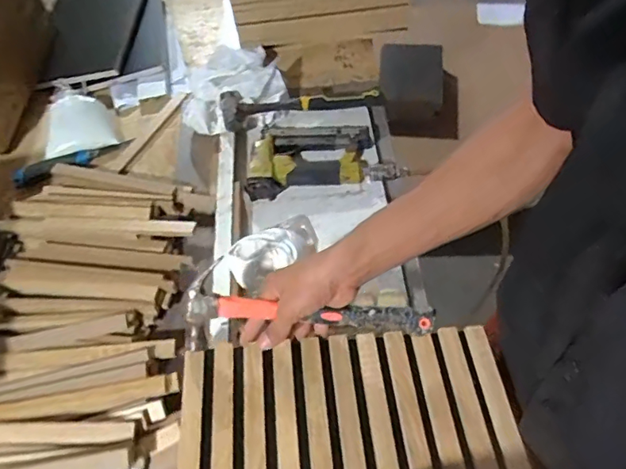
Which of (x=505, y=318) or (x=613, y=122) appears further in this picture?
(x=505, y=318)

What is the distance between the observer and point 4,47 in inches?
42.92

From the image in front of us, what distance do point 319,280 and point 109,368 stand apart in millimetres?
306

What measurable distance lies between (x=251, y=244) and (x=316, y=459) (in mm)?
280

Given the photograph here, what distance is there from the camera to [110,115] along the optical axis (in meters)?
0.952

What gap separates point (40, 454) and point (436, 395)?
1.385 ft

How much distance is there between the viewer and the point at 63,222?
0.754 m

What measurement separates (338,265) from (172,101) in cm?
62.5

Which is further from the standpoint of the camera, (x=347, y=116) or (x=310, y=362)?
(x=347, y=116)

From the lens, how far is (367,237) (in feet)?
1.630

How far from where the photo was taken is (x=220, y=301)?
0.538m

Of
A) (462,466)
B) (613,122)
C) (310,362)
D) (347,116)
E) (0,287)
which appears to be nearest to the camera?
(613,122)

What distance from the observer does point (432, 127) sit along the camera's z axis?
5.945 feet

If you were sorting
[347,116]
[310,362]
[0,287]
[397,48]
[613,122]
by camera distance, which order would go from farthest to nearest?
1. [397,48]
2. [347,116]
3. [0,287]
4. [310,362]
5. [613,122]

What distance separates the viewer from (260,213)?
77.0 centimetres

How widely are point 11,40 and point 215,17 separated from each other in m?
0.435

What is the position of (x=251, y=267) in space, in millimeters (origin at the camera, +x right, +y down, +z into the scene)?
(-79, 42, 658)

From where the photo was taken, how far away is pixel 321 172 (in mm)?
813

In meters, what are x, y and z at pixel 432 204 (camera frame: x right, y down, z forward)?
(0.114, -0.028, 0.487)

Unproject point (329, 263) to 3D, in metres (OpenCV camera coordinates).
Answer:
(0.016, 0.028, 0.496)

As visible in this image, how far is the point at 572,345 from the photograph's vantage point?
1.154ft

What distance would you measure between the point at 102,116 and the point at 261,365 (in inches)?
25.09

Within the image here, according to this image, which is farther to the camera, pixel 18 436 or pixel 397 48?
pixel 397 48
